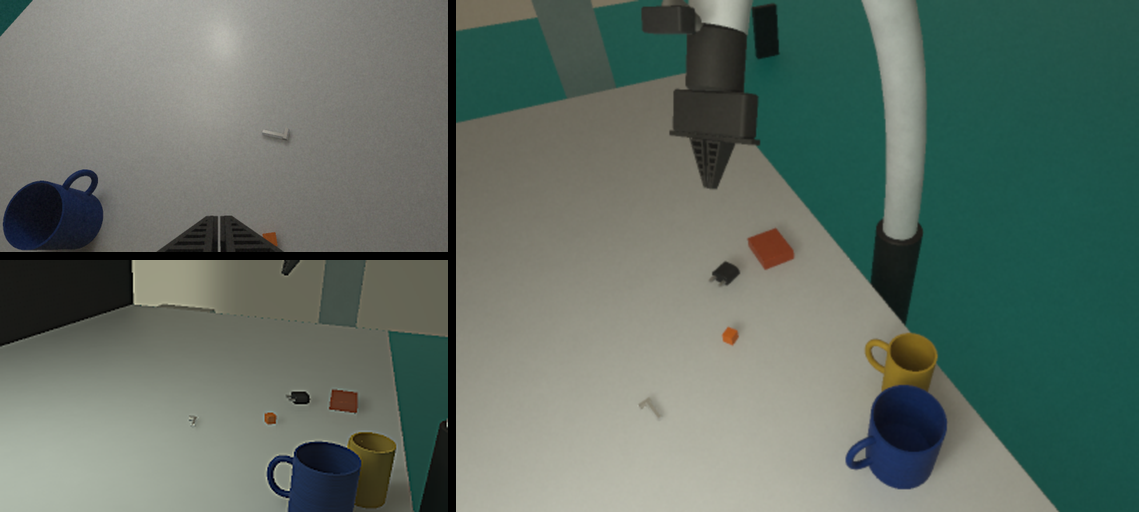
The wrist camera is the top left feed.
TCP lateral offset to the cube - Right 3 inches
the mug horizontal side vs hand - Left
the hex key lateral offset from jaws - Right 4 inches
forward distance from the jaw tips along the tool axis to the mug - 12 inches
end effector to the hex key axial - 13 inches
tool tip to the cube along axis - 10 inches
